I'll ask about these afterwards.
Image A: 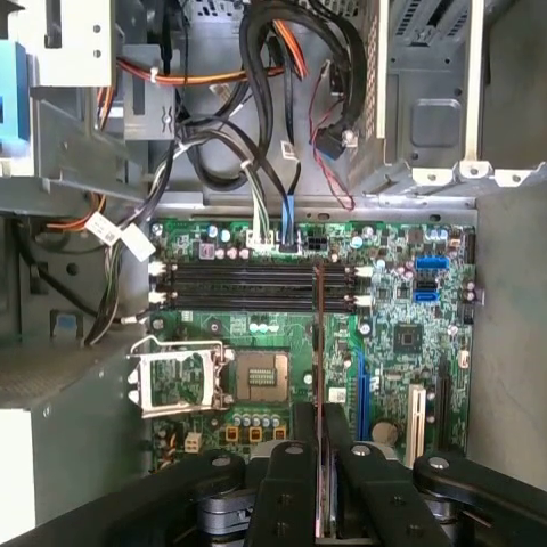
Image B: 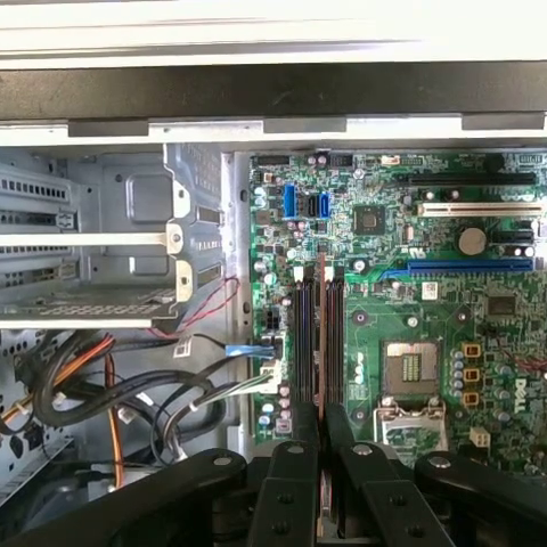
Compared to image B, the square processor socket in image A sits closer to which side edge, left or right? Left.
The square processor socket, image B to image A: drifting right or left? Left.
